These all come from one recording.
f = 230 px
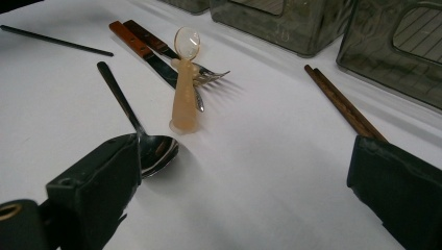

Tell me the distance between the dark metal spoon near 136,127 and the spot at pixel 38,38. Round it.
About 27 centimeters.
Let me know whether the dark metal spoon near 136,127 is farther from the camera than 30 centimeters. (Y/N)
N.
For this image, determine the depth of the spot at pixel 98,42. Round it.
About 29 centimeters.
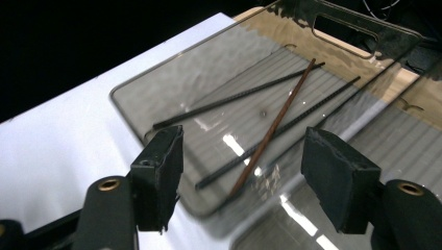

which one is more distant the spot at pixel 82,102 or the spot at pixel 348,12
The spot at pixel 82,102.
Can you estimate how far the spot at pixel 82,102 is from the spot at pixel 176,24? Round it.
About 31 centimeters.
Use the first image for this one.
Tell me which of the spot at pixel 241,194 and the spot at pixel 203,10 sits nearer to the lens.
The spot at pixel 241,194.
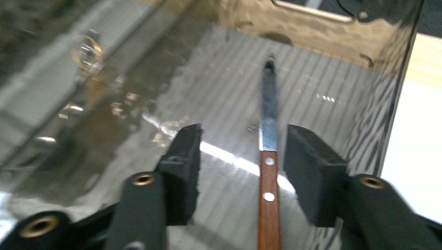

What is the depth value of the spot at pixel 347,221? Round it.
About 7 centimeters.
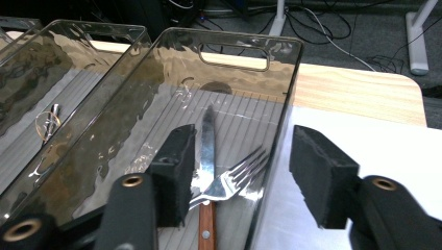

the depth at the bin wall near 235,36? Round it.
About 23 centimeters.
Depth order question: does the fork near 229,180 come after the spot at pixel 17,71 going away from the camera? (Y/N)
N.
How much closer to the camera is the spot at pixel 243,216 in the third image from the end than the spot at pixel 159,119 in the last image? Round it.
7 centimeters.
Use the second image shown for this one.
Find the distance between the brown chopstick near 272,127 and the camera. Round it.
About 25 centimeters.
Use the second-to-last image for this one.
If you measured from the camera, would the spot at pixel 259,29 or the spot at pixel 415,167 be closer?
The spot at pixel 415,167.
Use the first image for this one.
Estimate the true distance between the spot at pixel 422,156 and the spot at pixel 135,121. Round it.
About 20 centimeters.
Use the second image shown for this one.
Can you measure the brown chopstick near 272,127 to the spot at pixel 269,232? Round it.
About 11 centimeters.
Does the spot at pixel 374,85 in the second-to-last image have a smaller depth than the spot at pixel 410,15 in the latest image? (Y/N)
Y.
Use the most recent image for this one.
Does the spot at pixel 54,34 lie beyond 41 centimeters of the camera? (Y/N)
N.
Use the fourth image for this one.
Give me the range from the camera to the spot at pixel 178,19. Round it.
About 146 centimeters.
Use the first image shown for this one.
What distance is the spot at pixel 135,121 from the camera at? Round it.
About 19 centimeters.
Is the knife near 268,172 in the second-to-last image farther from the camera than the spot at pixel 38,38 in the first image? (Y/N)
N.
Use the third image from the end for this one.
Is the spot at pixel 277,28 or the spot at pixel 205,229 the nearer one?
The spot at pixel 205,229.
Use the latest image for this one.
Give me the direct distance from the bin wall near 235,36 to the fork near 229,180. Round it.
About 15 centimeters.
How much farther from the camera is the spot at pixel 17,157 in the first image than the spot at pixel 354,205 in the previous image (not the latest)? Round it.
12 centimeters.
